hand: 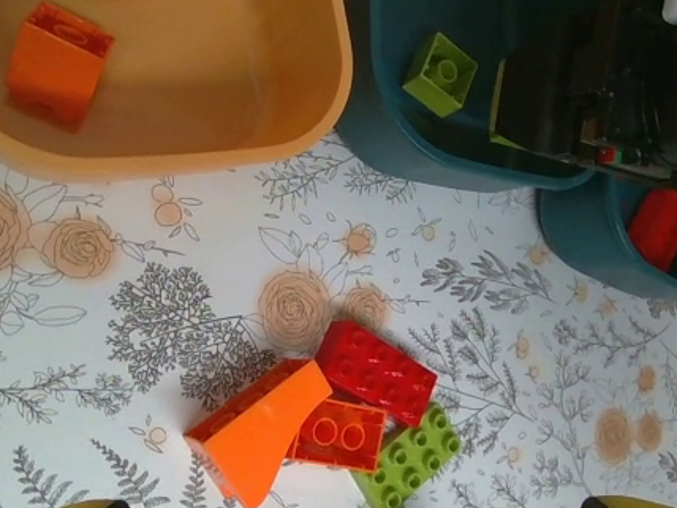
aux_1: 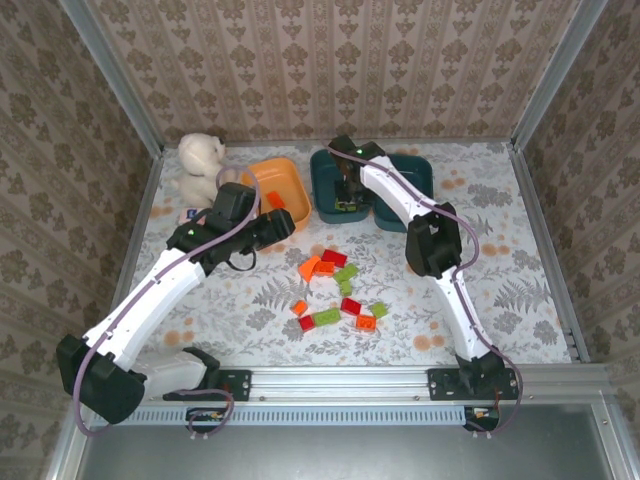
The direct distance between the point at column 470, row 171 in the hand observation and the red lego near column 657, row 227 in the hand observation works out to 21.5 centimeters.
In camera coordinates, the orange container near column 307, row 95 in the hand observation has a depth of 28.9 centimeters.
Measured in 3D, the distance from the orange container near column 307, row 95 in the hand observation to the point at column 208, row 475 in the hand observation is 18.2 centimeters.
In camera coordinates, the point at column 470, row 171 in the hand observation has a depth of 29.9 centimeters.
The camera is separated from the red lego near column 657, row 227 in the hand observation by 43.7 centimeters.
